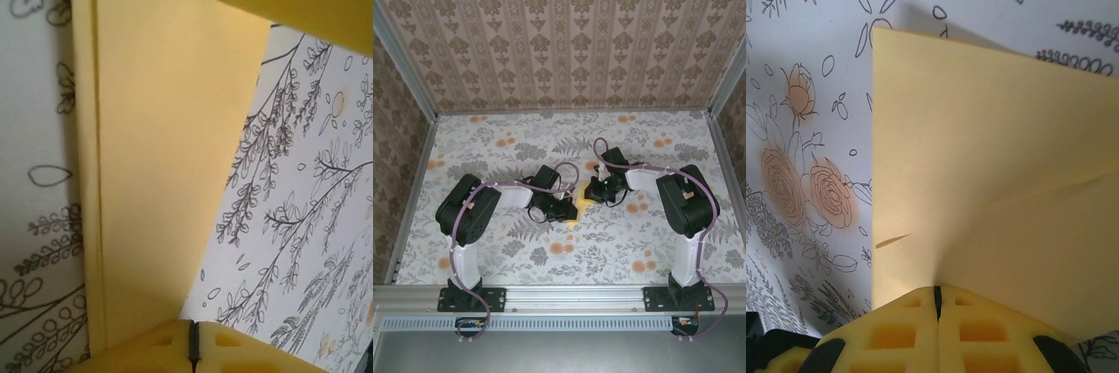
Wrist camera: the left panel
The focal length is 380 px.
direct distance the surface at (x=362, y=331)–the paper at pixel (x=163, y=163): 10.4 in
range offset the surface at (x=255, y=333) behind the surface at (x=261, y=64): 1.7 in
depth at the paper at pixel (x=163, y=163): 2.9 in
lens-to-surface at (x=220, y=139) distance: 3.3 in
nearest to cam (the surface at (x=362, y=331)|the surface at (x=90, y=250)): The surface at (x=90, y=250)
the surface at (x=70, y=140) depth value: 2.3 in
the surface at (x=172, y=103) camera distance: 2.8 in
